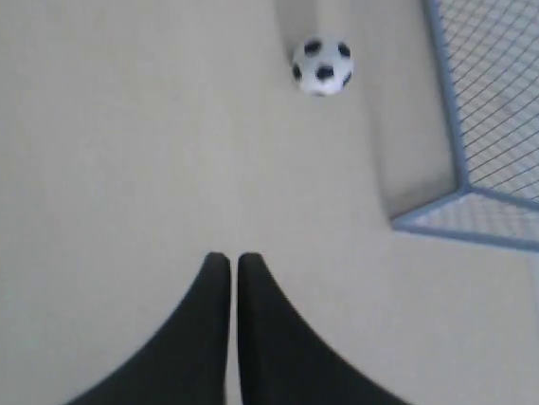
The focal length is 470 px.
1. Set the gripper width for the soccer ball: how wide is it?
4 cm
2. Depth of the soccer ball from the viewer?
28 cm
